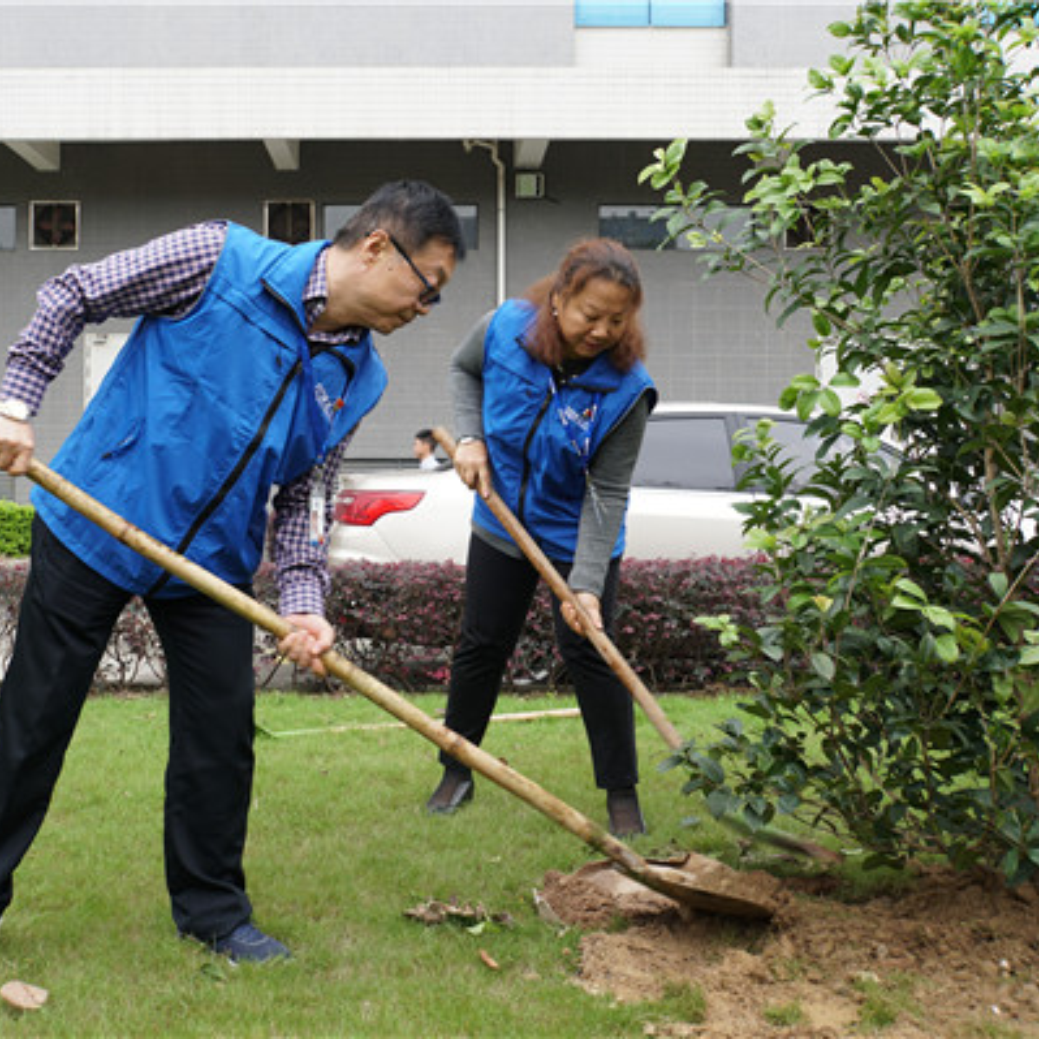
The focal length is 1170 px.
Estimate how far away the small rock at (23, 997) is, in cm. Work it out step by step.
Edge pixels: (0, 989), (46, 1003)
Physical span ≈ 11.0 cm
Apparent span = √((46 − 0)² + (1003 − 989)²) = 48 px
Depth = focal length × physical span ÷ apparent span = 1170 × 11.0 ÷ 48 = 268.1 cm
